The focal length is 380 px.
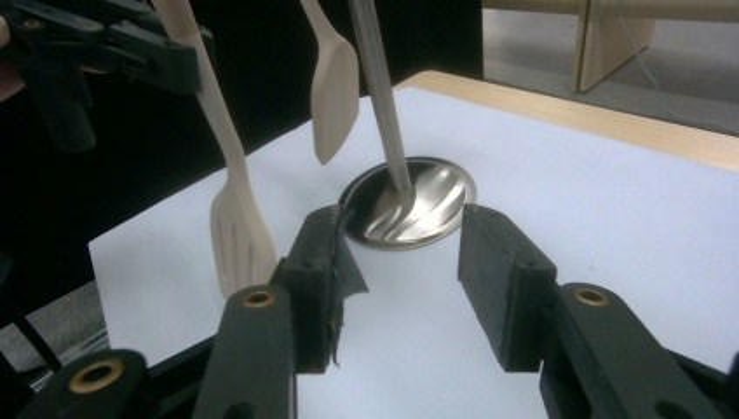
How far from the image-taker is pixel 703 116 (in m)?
1.404

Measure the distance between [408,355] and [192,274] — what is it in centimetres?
24.4

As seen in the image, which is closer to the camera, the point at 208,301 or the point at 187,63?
the point at 187,63

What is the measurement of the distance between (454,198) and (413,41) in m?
1.013

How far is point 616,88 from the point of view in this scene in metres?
1.674

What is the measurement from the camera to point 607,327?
0.197 ft

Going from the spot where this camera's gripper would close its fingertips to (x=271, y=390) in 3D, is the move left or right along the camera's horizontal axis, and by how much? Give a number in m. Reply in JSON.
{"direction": "left", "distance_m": 0.020}

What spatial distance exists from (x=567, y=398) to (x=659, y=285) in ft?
0.879

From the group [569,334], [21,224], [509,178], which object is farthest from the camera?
[21,224]

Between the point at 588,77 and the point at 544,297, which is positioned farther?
the point at 588,77

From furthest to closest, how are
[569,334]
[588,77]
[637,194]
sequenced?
[588,77]
[637,194]
[569,334]

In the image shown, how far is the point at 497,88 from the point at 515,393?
0.466 meters

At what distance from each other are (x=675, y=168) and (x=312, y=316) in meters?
0.410

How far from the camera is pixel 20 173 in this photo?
2.727ft

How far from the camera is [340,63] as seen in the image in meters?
0.319

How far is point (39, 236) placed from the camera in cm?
90.6

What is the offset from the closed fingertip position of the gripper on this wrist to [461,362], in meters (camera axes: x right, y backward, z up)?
(0.055, -0.149, -0.099)

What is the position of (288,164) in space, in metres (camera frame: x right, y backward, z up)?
(-0.108, -0.509, 0.059)

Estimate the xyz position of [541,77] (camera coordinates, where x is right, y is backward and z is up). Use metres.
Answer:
(0.874, -1.909, 0.665)

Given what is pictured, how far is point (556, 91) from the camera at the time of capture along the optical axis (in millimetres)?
1766

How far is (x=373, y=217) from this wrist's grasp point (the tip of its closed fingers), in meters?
0.272

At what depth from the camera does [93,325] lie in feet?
4.371

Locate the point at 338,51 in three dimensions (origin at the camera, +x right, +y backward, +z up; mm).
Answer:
(-25, -313, 130)

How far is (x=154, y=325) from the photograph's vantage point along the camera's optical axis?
350mm

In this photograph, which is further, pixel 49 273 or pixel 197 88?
pixel 49 273

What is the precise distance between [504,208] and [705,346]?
0.173 meters

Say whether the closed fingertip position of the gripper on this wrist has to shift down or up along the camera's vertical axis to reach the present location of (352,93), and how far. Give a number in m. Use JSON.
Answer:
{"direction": "up", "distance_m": 0.112}
